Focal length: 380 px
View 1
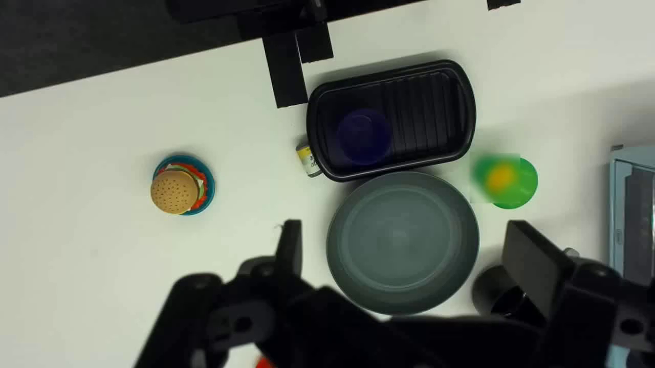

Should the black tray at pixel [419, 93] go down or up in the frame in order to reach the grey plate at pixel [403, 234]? down
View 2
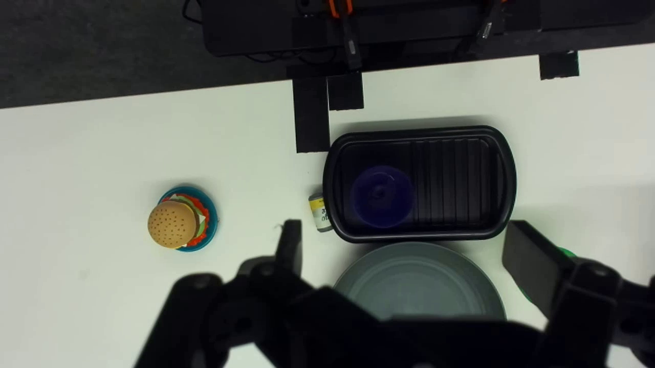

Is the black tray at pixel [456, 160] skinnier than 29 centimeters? yes
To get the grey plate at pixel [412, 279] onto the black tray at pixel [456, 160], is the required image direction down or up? up
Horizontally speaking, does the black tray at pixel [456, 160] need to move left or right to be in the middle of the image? left
